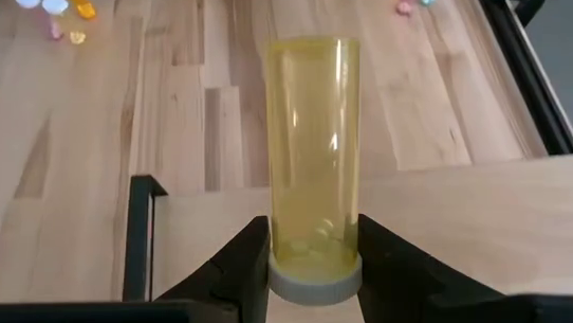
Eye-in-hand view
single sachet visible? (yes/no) No.
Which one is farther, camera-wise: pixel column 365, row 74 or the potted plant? Not visible.
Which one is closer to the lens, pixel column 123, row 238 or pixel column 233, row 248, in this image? Pixel column 233, row 248.
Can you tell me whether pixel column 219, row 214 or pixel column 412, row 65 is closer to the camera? Pixel column 219, row 214.
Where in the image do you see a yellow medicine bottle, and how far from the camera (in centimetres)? column 314, row 164, 9 cm
